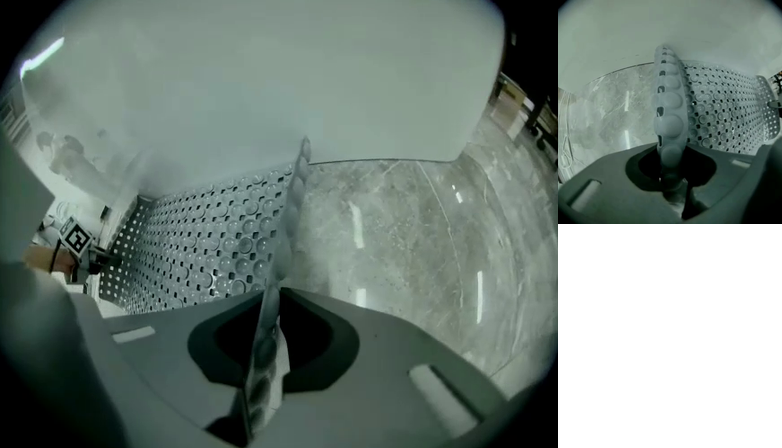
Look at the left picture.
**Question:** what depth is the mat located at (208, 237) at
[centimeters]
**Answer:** The camera is 19.7 cm from the mat located at (208, 237).

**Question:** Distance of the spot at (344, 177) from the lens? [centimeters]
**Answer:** It's roughly 16.6 cm from the lens.

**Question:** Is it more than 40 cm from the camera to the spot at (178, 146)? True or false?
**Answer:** False

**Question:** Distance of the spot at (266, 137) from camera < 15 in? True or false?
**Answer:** True

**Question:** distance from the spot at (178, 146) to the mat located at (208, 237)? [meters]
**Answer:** Approximately 0.159 m.

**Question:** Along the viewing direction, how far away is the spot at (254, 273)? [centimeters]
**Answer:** 15.0 cm.

